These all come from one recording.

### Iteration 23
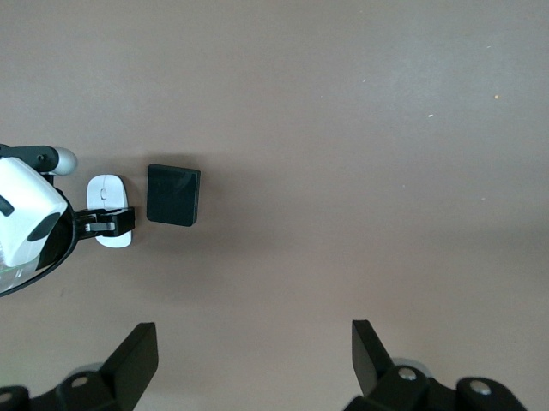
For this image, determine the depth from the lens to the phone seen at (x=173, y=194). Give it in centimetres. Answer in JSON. {"estimate_cm": 46.7}
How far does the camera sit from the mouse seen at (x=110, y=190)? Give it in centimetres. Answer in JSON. {"estimate_cm": 47.8}
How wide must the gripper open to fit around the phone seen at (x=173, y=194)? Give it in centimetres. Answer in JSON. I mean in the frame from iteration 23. {"estimate_cm": 7.3}

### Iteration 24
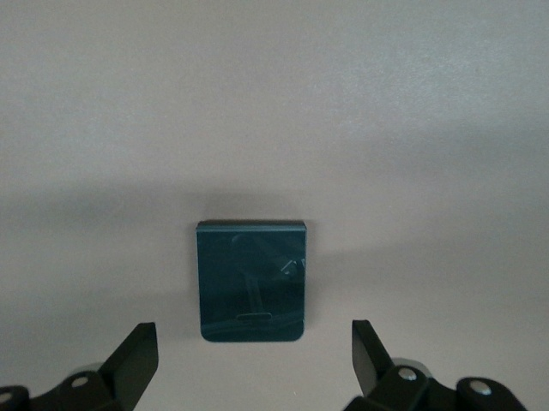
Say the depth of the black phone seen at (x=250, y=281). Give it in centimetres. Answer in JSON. {"estimate_cm": 21.4}
